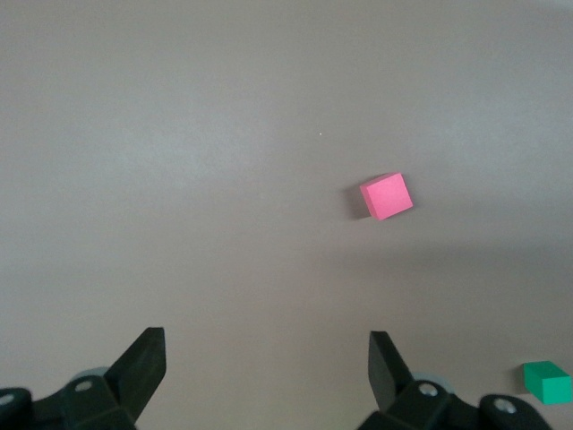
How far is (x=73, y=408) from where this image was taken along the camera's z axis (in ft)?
0.313

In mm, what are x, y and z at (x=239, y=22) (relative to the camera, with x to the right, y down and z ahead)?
(-84, -331, 583)

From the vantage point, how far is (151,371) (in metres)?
0.140

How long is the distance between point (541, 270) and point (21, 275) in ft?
3.164

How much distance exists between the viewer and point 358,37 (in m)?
0.582

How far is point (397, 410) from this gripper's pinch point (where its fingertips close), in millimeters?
81

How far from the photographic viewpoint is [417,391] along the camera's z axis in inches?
4.14

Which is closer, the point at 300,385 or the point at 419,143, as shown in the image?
the point at 419,143

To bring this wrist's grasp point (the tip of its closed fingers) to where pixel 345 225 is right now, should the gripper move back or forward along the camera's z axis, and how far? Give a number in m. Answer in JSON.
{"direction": "forward", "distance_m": 0.459}

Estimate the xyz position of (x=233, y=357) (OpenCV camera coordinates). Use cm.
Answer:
(-10.7, 26.6, 66.1)

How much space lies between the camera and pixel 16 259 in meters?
0.646

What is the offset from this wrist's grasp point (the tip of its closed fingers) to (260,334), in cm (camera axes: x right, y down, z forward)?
(-4.3, 15.6, 49.0)

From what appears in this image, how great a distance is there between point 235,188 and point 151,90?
0.223 m

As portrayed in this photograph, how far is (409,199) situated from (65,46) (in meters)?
0.638

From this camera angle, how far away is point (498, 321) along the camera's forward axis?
0.641 meters

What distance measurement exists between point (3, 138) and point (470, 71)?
0.828m

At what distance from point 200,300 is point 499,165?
23.25 inches

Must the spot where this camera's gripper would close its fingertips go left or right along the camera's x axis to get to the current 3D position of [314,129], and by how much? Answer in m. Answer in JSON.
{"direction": "right", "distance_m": 0.054}

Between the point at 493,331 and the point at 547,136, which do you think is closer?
the point at 547,136

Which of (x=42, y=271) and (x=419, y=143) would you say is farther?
(x=42, y=271)

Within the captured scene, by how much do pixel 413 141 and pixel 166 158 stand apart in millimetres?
435

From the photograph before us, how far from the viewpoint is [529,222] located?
0.616 meters

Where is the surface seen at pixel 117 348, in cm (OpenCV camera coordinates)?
(-33.1, 25.1, 66.5)

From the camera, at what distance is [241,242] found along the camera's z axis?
0.632m

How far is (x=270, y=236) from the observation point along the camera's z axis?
2.063 feet
